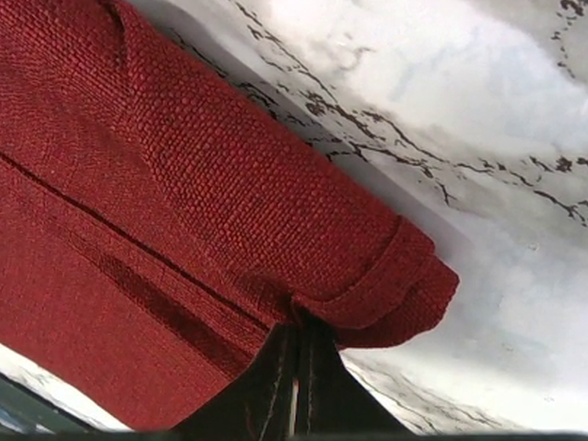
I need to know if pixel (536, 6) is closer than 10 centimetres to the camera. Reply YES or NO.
YES.
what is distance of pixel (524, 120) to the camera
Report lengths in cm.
Estimated at 9.2 centimetres.
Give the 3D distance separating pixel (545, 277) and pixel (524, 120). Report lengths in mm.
About 36 millimetres apart.
